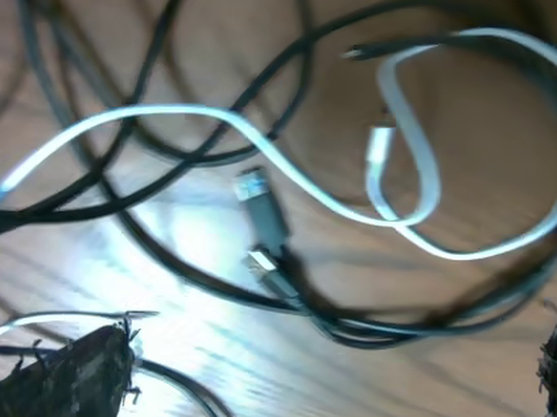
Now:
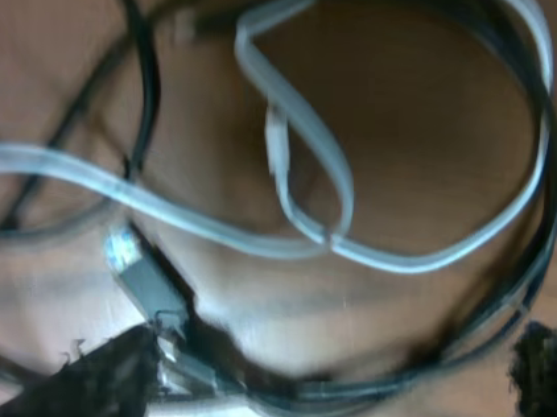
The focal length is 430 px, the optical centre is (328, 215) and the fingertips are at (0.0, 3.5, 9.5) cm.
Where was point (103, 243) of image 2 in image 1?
[239, 175]
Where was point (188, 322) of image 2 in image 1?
[280, 248]
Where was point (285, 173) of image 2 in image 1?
[378, 165]
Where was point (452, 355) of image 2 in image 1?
[456, 324]
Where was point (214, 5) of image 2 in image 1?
[369, 33]
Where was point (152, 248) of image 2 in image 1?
[271, 188]
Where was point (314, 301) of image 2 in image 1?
[370, 257]
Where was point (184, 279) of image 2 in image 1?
[285, 215]
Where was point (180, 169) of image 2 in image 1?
[304, 141]
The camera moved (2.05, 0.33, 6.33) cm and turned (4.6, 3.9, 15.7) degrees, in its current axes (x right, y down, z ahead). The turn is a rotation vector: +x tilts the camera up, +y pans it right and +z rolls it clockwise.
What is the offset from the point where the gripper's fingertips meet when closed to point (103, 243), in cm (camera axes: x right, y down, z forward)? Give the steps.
In image 1: (239, 175)
Lens distortion: small
Corrected for the turn = (239, 175) rotated by (-4.6, -3.9, -15.7) degrees = (206, 239)
Parallax in x = 206 - 103 = 103 px
Pixels from centre = 206 - 328 = -122 px
Depth = (focal length * move right - pixels from centre * move ahead) / parallax = (430 * 2.05 - (-122) * 6.33) / 103 = (881.5 - (-772.26)) / 103 = 1653.76 / 103 = 16.1 cm
Right of the camera = (x - centre x) * depth / focal length = (103 - 328) * 16.1 / 430 = -8.4 cm
Down from the camera = (y - centre y) * depth / focal length = (243 - 215) * 16.1 / 430 = 1.0 cm
From the fingertips = (right, down, depth) - fingertips = (-8.4, 1.0, 16.1) - (0.0, 3.5, 9.5) = (-8.4, -2.5, 6.6) cm
Would the fingertips close on that exact spot? no
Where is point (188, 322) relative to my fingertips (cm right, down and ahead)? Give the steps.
In image 1: (280, 248)
Lens distortion: small
Corrected for the turn = (280, 248) rotated by (-4.6, -3.9, -15.7) degrees = (266, 299)
Parallax in x = 266 - 188 = 78 px
Pixels from centre = 266 - 328 = -62 px
Depth = (focal length * move right - pixels from centre * move ahead) / parallax = (430 * 2.05 - (-62) * 6.33) / 78 = (881.5 - (-392.46)) / 78 = 1273.96 / 78 = 16.3 cm
Right of the camera = (x - centre x) * depth / focal length = (188 - 328) * 16.3 / 430 = -5.3 cm
Down from the camera = (y - centre y) * depth / focal length = (322 - 215) * 16.3 / 430 = 4.1 cm
From the fingertips = (right, down, depth) - fingertips = (-5.3, 4.1, 16.3) - (0.0, 3.5, 9.5) = (-5.3, 0.6, 6.8) cm
Would the fingertips close on that exact spot? no
